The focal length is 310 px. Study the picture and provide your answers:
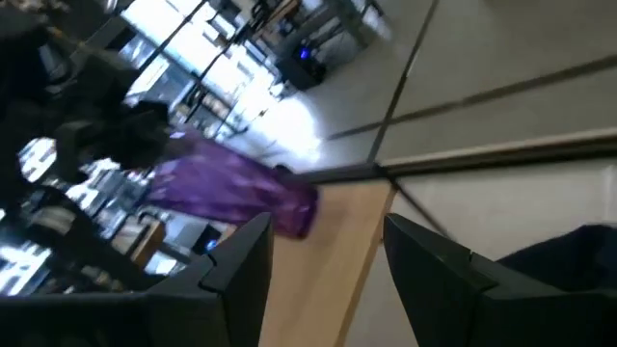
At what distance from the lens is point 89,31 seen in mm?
3721

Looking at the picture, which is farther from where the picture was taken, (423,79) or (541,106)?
(423,79)

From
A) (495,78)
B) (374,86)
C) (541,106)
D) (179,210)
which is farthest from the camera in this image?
(374,86)

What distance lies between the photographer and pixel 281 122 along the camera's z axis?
371.6 cm

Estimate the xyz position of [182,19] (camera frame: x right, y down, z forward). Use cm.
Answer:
(-157.5, -196.0, 395.5)

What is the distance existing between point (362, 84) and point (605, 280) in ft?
9.064

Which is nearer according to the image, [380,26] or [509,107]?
[509,107]

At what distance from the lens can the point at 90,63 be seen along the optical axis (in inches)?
12.62

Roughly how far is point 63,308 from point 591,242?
0.356 metres

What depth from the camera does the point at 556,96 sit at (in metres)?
1.330

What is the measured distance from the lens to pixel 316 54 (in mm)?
3803

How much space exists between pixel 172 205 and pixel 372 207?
0.666ft

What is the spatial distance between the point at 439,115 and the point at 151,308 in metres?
1.980

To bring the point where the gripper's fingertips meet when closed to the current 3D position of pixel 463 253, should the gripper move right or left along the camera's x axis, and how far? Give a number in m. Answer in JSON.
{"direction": "right", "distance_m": 0.028}

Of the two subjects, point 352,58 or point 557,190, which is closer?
point 557,190

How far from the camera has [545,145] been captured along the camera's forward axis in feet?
1.285

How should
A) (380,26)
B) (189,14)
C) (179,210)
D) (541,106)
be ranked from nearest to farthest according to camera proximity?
(179,210)
(541,106)
(380,26)
(189,14)

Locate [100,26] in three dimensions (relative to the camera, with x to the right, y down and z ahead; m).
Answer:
(-2.491, -1.783, 3.751)

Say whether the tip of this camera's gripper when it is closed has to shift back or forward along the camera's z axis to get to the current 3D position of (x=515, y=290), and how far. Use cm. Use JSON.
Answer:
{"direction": "back", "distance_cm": 4.9}

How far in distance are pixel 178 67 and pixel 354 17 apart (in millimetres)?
2298

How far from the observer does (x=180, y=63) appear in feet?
13.273

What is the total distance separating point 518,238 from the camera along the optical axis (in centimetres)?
34.8

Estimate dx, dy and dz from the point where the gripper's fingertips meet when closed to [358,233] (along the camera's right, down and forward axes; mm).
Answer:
(43, 44, 215)

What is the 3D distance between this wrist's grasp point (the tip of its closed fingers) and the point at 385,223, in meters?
0.018

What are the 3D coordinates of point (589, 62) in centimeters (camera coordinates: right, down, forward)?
(121.5, -47.9, 133.1)

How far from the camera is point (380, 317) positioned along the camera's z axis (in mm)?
415

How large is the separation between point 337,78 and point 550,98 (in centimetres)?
221.4
